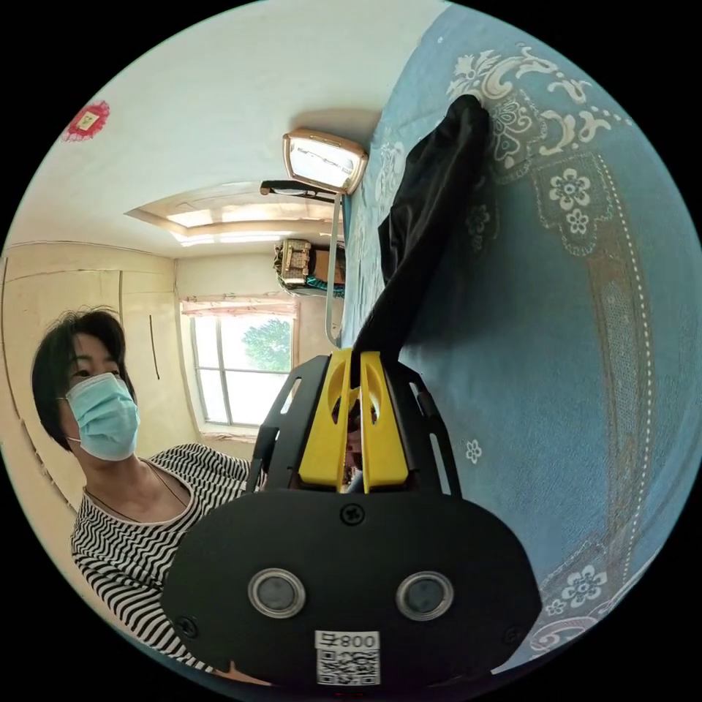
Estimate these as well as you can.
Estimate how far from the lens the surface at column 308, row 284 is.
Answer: 198 centimeters
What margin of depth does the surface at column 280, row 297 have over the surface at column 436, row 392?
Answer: 211 centimeters
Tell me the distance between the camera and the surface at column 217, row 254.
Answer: 203 centimeters
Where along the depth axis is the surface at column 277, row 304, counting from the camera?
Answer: 232 centimeters
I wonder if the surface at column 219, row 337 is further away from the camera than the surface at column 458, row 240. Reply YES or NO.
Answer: YES
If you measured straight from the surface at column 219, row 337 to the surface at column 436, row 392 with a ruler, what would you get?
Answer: 308 centimeters
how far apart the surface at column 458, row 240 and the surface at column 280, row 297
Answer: 243 centimeters
